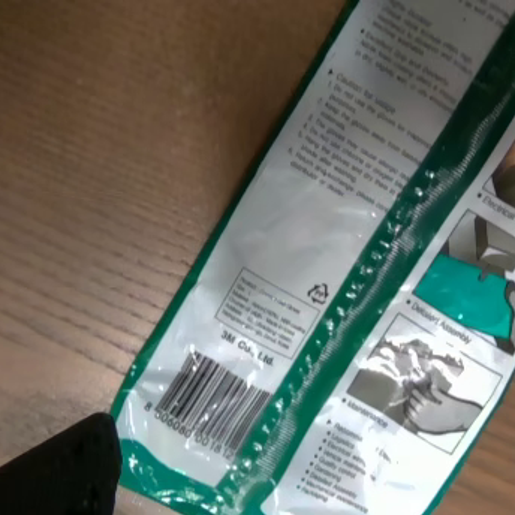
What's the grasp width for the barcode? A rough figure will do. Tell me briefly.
Around 35 mm across.
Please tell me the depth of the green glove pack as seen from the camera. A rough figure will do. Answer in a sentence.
It's 178 mm away.
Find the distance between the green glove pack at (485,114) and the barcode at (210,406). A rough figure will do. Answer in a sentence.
It comes to 153 mm.
